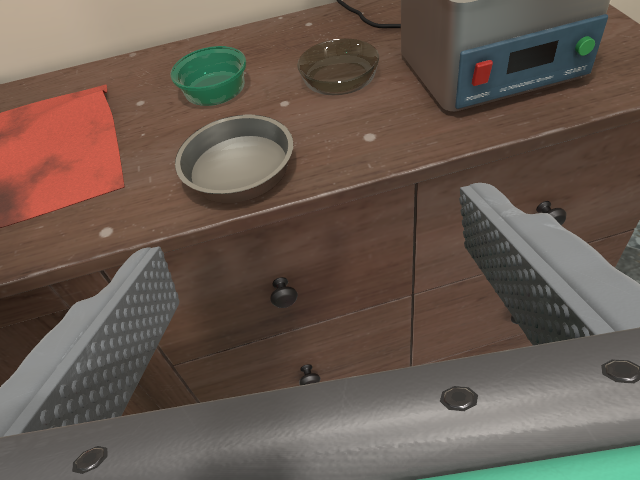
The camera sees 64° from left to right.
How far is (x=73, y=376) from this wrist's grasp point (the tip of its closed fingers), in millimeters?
91

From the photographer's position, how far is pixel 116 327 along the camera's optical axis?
5.55 inches

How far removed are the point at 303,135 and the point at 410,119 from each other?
12.8cm

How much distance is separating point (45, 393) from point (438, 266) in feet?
2.117

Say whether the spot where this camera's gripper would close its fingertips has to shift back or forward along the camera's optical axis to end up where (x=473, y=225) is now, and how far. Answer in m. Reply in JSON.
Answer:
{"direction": "back", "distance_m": 0.019}

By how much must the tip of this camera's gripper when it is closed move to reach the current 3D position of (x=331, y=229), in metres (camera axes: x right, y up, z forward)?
(0.016, 0.015, 0.415)

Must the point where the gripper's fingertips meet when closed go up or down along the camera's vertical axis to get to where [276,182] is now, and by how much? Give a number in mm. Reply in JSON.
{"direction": "up", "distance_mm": 64}

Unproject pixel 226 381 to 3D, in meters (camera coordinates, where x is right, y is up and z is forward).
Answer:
(-0.145, -0.219, 0.792)

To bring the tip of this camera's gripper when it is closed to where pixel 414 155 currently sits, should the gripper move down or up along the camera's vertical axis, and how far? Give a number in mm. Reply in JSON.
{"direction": "up", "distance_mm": 95}

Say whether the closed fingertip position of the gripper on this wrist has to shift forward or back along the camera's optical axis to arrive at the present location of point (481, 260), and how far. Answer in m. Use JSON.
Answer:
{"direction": "back", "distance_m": 0.023}

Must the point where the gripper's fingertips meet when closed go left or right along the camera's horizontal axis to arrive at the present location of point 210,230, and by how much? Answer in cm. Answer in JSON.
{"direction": "left", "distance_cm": 11.2}

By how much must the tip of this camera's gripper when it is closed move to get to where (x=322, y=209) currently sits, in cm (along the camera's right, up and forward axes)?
(0.5, 3.7, 38.7)

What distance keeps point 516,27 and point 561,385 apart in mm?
551

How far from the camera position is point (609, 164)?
2.127 feet

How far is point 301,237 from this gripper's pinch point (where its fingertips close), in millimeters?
412

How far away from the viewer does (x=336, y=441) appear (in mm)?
64

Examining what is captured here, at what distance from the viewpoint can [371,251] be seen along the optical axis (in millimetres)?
651

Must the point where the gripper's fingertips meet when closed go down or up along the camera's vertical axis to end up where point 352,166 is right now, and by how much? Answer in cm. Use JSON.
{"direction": "up", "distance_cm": 8.3}

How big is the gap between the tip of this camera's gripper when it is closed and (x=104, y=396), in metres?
0.085

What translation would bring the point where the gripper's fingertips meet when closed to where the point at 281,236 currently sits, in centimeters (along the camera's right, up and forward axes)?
(-4.2, 0.7, 40.1)
